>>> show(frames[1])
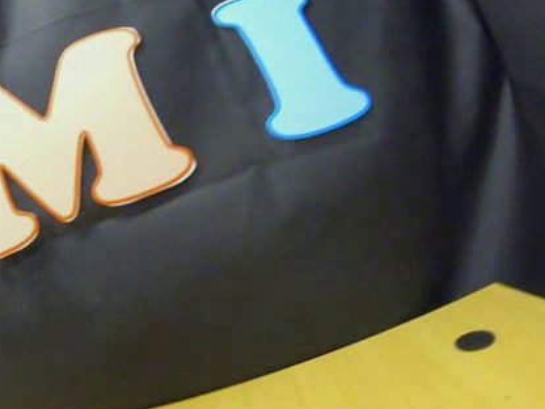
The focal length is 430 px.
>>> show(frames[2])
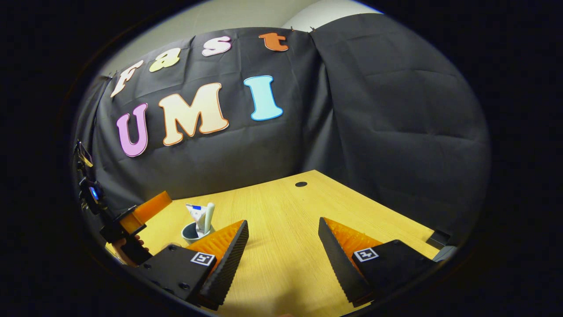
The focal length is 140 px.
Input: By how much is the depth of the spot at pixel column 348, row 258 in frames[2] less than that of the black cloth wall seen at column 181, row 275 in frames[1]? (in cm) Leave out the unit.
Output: 51.6
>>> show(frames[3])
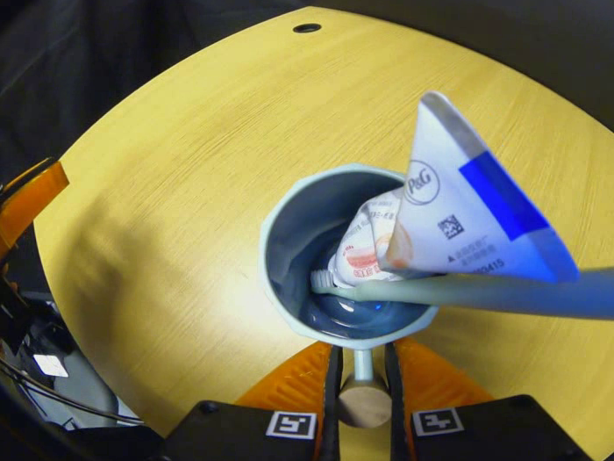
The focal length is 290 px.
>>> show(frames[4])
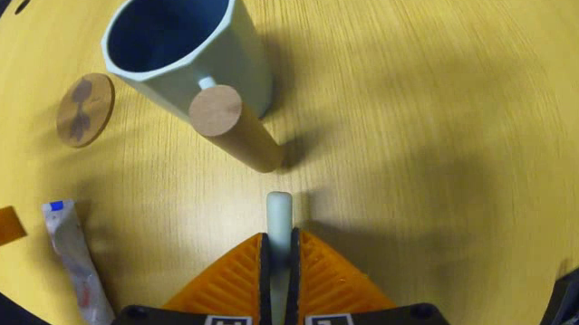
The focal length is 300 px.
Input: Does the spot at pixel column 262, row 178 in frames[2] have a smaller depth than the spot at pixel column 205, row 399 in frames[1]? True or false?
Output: False.
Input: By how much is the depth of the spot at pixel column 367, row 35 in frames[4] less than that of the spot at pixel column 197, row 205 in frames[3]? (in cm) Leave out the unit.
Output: 7.5
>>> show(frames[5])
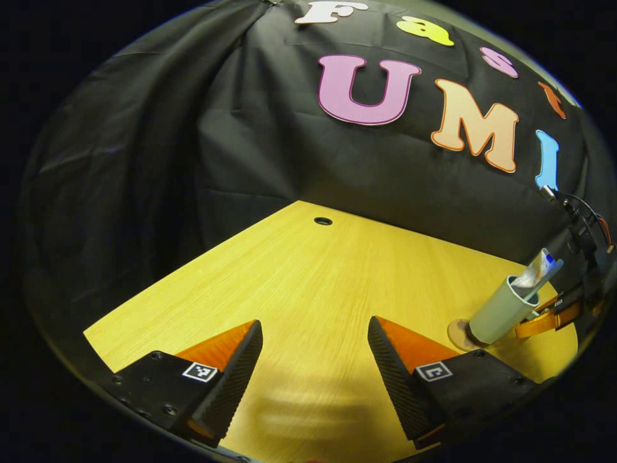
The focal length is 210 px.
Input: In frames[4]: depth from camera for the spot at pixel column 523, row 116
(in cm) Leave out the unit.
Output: 16.8
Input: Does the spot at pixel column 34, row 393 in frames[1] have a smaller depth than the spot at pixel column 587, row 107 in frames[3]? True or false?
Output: False.
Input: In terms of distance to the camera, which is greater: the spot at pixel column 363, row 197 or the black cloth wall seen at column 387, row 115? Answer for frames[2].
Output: black cloth wall seen at column 387, row 115
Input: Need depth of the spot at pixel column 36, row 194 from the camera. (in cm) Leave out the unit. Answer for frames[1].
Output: 55.7
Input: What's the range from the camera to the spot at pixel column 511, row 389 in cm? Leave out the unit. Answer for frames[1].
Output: 33.2
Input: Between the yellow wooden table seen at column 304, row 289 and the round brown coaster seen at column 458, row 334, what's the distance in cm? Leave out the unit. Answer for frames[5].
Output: 29.3
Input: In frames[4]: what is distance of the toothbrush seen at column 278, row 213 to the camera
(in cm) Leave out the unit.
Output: 14.1
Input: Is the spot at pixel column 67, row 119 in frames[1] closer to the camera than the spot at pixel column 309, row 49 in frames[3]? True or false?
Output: False.
